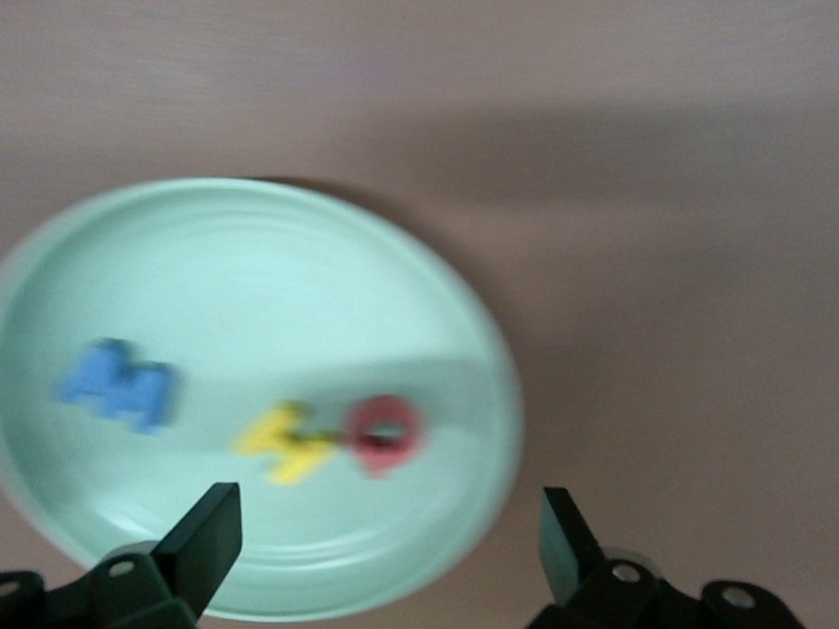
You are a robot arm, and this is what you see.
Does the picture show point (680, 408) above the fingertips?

yes

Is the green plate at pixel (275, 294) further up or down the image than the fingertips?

up

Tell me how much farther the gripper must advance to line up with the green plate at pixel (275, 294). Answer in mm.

approximately 39 mm

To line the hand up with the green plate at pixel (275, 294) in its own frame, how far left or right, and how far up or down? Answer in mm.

47 mm to the left; 69 mm up

